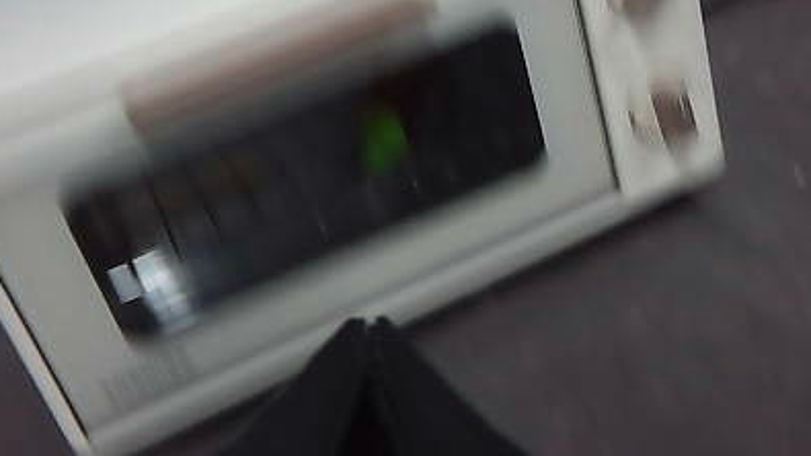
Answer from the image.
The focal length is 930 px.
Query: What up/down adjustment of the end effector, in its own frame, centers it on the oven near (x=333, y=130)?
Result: You'd move 6.4 cm down.
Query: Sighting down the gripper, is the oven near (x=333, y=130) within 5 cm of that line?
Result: Nope.
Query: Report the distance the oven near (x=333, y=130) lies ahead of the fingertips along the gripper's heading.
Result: 29.7 cm along the approach axis.
